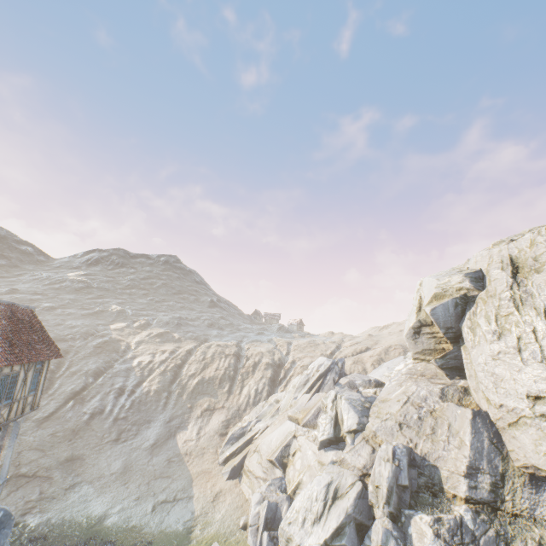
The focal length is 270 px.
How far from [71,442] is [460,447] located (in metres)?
35.7

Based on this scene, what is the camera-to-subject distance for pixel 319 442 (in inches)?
916

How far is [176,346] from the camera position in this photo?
179 feet

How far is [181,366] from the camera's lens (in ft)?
155

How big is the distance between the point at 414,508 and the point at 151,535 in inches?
725

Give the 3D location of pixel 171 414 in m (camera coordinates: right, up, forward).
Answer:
(-13.26, -18.36, 35.50)

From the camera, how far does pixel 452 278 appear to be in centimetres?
2297

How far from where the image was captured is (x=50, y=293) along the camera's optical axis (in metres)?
70.2

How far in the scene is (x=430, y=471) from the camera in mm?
17109

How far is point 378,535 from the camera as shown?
15.4 metres

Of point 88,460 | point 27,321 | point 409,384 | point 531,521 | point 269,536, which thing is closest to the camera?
point 531,521

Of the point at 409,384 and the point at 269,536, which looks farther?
the point at 409,384

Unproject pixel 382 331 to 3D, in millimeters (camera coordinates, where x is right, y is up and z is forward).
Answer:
(29540, -15747, 73562)

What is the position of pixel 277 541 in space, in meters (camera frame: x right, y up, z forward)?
(0.32, -18.21, 18.53)

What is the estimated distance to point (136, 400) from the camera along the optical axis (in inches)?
1425

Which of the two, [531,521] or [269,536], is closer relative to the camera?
[531,521]

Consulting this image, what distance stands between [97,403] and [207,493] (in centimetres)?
1911

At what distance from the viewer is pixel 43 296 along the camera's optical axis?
67062 millimetres

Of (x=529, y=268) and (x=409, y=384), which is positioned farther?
(x=409, y=384)

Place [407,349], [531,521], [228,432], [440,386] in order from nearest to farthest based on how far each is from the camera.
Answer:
[531,521]
[440,386]
[228,432]
[407,349]

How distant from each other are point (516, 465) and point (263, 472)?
61.9ft

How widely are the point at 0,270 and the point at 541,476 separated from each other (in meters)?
113

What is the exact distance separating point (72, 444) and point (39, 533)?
10242 millimetres
